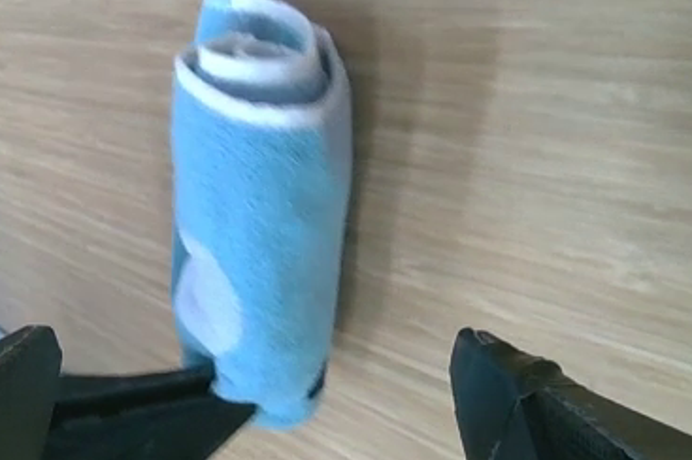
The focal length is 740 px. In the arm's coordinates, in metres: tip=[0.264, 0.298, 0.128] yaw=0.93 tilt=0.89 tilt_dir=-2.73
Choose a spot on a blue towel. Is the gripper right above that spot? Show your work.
Blue towel: at (259, 129)
Where the gripper would land: (532, 197)
Gap right in the image: about -0.056 m
Gap up in the image: about 0.020 m
Image right, in the arm's axes = (cos(yaw), sin(yaw)) = (cos(0.93), sin(0.93)) = (0.598, 0.802)
Image up, in the arm's axes = (-sin(yaw), cos(yaw)) = (-0.802, 0.598)
Move = gap right * image right + gap up * image up = -0.056 * (0.598, 0.802) + 0.020 * (-0.802, 0.598) = (-0.050, -0.033) m
Goal = tip + move = (0.264, 0.298) + (-0.050, -0.033) = (0.214, 0.265) m
Length of the move = sqrt((-0.050)^2 + (-0.033)^2) = 0.060 m
Lined up (within 0.02 m)? 0.060 >= 0.02, so no
